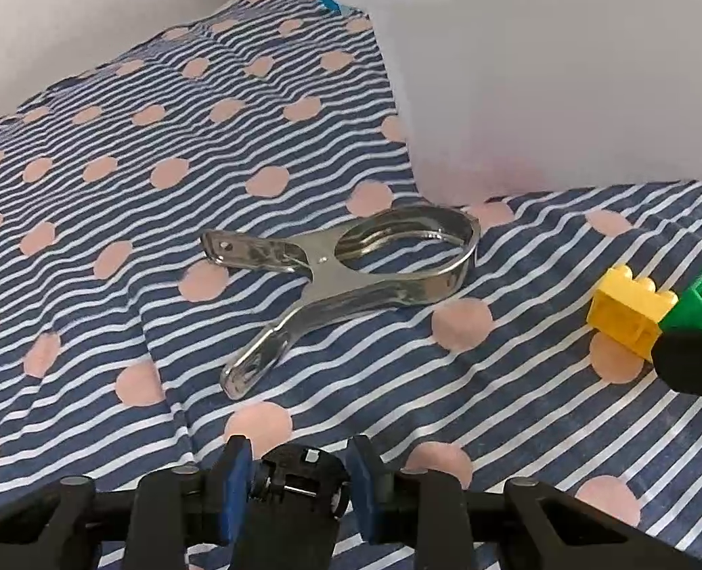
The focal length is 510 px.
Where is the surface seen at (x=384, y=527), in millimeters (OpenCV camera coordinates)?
(8, 50, 96)

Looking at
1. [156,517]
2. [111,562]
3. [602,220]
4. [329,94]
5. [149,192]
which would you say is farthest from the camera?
[329,94]

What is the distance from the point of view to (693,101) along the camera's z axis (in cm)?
19.0

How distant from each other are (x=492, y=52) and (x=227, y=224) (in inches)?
6.40

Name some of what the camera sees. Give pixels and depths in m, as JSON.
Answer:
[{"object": "large metal clamp", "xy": [345, 272], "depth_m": 0.211}, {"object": "small black binder clip", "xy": [294, 478], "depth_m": 0.133}, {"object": "yellow toy brick", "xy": [629, 307], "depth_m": 0.178}]

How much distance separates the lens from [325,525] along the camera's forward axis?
0.420 feet

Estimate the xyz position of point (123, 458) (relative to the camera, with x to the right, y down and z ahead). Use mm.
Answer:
(-91, 69, 177)

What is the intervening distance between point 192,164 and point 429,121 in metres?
0.162

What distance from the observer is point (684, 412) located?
0.542 feet

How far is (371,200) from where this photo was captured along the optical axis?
0.265m

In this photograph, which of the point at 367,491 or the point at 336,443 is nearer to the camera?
the point at 367,491

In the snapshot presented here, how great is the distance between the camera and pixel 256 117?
0.329 metres

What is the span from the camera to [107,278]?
0.249m

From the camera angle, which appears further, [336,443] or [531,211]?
[531,211]

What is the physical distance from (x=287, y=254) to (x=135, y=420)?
0.103m

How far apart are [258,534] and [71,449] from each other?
0.109m

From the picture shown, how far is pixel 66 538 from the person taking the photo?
65 mm

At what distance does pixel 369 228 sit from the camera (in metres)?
0.235
